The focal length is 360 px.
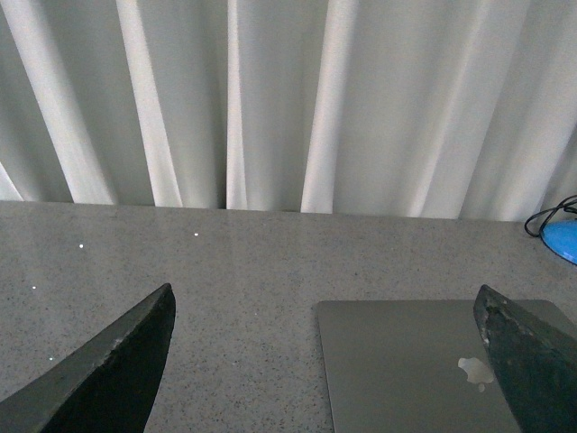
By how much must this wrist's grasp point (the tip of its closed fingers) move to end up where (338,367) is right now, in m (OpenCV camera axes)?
(0.043, 0.129, 0.268)

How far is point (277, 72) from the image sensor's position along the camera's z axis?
0.519 m

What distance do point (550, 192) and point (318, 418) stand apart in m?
0.573

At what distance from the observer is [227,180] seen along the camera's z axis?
0.609 m

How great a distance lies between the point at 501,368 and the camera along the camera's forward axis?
87 mm

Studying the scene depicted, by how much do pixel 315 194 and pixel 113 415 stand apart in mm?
558

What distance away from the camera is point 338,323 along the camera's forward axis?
16.52 inches

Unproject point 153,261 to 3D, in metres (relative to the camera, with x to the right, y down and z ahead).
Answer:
(-0.192, 0.056, 0.511)

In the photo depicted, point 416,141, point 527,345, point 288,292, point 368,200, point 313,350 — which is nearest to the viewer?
point 527,345

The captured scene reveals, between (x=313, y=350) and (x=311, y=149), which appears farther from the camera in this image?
(x=311, y=149)

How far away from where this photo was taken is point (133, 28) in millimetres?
456

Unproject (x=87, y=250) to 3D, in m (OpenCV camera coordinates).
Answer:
(-0.297, 0.042, 0.529)

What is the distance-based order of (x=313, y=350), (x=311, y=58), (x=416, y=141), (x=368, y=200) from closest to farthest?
(x=313, y=350)
(x=311, y=58)
(x=416, y=141)
(x=368, y=200)

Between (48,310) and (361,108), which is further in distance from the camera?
(361,108)

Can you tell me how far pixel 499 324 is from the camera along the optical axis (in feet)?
0.289

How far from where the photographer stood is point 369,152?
2.001 feet

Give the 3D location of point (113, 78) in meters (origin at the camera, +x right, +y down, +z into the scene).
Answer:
(-0.268, -0.218, 0.545)

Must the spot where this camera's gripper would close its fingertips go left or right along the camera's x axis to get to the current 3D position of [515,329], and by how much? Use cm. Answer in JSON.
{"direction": "right", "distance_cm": 4.3}

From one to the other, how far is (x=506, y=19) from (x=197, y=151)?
47.0cm

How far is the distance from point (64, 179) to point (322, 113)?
1.581ft

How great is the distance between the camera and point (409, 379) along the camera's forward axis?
362mm

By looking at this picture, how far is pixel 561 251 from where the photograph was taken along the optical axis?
1.867 feet

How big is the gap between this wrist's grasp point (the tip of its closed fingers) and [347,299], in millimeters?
377

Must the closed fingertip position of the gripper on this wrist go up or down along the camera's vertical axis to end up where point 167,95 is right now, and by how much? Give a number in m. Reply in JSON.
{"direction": "up", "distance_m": 0.201}

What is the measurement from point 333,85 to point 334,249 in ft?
0.787

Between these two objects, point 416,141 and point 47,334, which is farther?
point 416,141

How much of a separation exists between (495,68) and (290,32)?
292 millimetres
